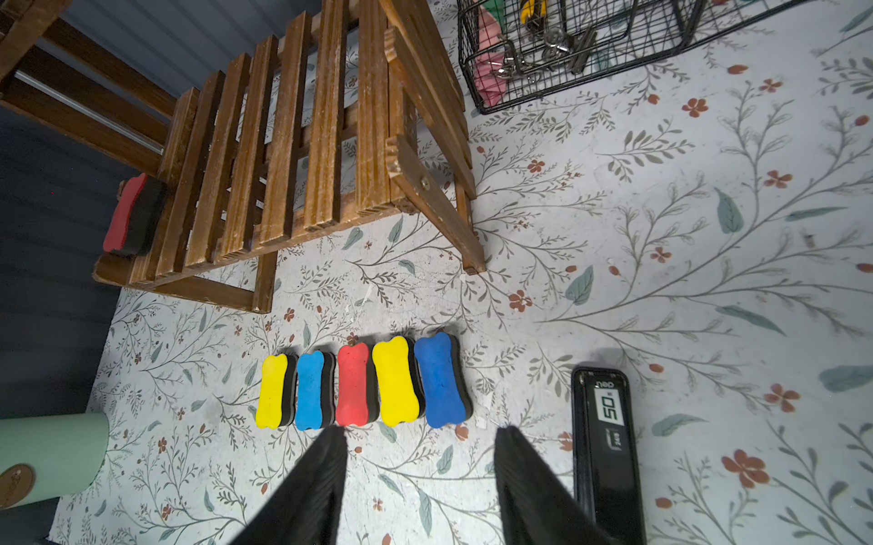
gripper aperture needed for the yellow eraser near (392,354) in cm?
4.0

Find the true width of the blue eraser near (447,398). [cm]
3.5

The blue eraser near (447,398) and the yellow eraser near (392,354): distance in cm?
6.6

